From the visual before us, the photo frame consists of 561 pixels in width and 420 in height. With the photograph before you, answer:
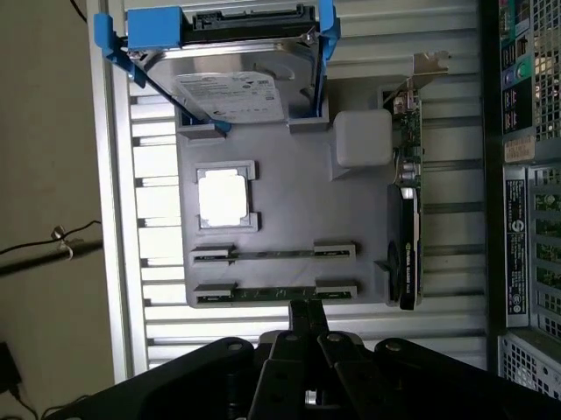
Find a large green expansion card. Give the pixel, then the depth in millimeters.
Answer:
(407, 219), 241 millimeters

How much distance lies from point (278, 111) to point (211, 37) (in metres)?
0.11

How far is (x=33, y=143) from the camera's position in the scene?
3.972 ft

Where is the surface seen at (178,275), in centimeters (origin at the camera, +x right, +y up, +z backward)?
(-9.9, -6.0, -33.7)

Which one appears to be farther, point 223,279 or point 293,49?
point 223,279

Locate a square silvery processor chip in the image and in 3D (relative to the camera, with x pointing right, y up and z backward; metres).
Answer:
(224, 197), at (-0.049, 0.015, -0.307)

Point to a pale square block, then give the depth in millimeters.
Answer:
[363,136], 177 millimeters

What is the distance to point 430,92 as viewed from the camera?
31.3 centimetres

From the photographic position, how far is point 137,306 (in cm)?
34.1

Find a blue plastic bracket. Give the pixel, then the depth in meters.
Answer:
(330, 26), 0.155 meters

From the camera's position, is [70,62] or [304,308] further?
[70,62]

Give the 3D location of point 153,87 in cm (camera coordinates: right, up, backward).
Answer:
(-7.9, 8.0, -21.5)

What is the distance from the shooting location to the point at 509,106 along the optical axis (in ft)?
0.93

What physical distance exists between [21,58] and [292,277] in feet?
4.67

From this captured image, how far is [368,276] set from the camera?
315 millimetres

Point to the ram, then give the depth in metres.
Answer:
(272, 293), 0.313 metres

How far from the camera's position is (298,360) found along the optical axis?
93 millimetres

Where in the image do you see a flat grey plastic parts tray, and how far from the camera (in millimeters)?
[290, 210], 318 millimeters

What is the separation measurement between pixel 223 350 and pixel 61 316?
55.80 inches

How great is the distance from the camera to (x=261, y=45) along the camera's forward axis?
0.17 m

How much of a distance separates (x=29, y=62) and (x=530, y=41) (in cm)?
148.9

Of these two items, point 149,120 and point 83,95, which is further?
point 83,95

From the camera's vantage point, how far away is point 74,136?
119.0cm
